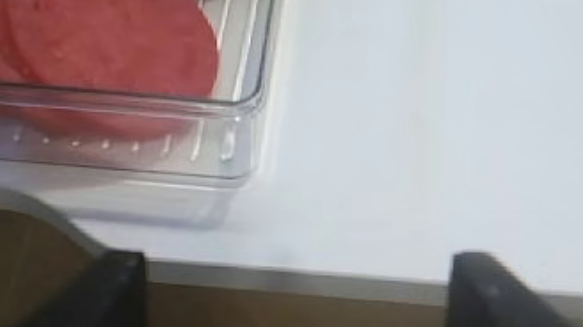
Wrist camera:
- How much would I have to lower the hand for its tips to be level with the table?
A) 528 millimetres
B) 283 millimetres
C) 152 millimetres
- C) 152 millimetres
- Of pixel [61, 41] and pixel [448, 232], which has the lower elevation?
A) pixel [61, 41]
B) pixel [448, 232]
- B) pixel [448, 232]
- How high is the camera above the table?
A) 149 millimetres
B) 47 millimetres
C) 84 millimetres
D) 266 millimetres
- D) 266 millimetres
